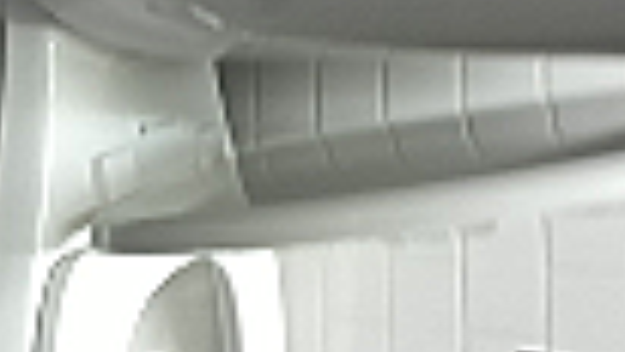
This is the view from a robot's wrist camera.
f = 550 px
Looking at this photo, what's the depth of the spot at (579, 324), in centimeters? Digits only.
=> 54.5
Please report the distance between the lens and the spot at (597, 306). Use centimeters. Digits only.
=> 54.0
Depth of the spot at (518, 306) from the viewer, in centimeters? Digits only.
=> 56.8
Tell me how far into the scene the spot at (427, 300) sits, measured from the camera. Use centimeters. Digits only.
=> 60.3
